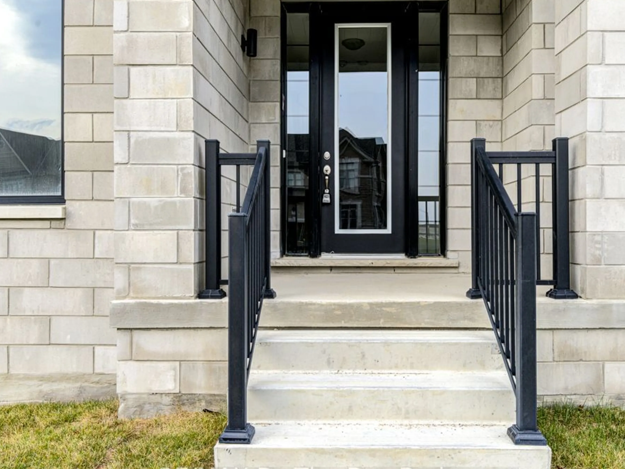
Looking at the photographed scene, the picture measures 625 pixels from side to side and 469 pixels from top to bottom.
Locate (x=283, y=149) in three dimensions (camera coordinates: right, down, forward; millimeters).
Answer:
(-222, -661, 4080)

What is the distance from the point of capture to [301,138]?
4153 mm

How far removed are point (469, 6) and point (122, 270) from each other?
10.1 feet

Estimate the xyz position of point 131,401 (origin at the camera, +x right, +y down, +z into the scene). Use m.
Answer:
(-0.92, 0.85, 2.74)

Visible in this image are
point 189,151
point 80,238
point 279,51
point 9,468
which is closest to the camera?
point 9,468

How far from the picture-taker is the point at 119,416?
276 cm

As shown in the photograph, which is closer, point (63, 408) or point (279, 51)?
point (63, 408)

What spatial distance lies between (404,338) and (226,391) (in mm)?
960

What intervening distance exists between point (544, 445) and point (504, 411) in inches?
10.2

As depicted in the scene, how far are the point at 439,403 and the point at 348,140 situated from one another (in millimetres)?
2437

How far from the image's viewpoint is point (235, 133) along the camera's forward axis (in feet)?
11.8

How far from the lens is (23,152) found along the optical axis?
3.50 metres

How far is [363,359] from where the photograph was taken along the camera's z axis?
98.8 inches

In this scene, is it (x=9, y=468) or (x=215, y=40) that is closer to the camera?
(x=9, y=468)

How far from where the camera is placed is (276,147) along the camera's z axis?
403cm

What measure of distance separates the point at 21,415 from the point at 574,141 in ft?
10.9

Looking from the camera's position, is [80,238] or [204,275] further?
[80,238]

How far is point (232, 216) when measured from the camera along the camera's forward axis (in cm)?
211

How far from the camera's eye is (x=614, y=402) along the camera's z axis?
2.59 m

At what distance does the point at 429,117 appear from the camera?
160 inches

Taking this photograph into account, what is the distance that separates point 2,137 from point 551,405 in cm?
367

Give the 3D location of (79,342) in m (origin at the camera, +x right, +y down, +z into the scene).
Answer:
(-1.46, 0.68, 3.39)

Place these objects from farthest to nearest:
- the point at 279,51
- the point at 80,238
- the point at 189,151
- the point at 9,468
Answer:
the point at 279,51
the point at 80,238
the point at 189,151
the point at 9,468
